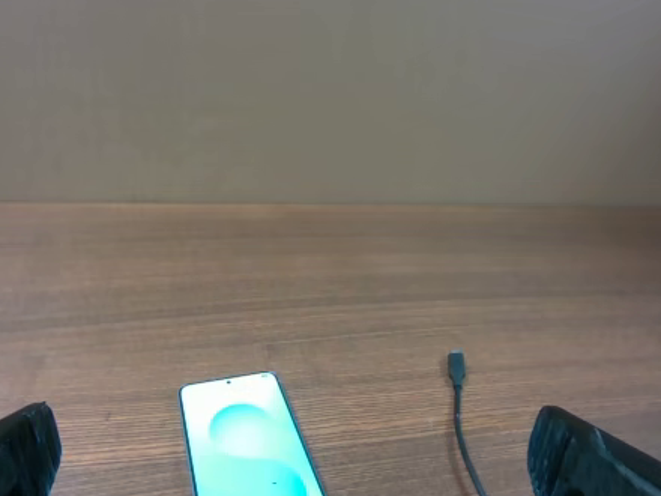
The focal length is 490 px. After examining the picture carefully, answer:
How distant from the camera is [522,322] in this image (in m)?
0.46

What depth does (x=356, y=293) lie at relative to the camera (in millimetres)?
470

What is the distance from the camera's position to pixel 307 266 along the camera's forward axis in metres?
0.51

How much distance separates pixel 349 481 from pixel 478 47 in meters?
0.53

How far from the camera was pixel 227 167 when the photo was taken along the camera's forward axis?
599mm

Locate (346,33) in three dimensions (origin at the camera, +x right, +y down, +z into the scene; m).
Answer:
(0.017, -0.243, 0.558)

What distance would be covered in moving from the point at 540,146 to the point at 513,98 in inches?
3.57

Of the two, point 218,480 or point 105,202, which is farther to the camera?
point 105,202

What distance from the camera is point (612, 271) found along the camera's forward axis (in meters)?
0.58

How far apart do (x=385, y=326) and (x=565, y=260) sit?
0.945ft

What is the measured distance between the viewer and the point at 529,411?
1.180 ft

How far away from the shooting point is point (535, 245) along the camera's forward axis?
0.62 meters

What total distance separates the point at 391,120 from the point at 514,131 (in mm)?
182

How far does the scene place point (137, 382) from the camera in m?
0.33

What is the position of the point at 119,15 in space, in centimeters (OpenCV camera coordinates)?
(-21.7, -23.8, 48.9)

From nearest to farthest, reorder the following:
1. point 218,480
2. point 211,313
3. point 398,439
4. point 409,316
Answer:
point 218,480 → point 398,439 → point 211,313 → point 409,316

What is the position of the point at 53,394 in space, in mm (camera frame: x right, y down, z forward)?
(-186, 98, 312)

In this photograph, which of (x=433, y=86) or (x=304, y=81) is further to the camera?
(x=433, y=86)

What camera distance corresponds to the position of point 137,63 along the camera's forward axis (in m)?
0.52

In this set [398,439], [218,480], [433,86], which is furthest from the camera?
[433,86]

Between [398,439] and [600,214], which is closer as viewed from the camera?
[398,439]

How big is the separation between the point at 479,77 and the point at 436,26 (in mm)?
91

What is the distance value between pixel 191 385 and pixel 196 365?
3.0cm
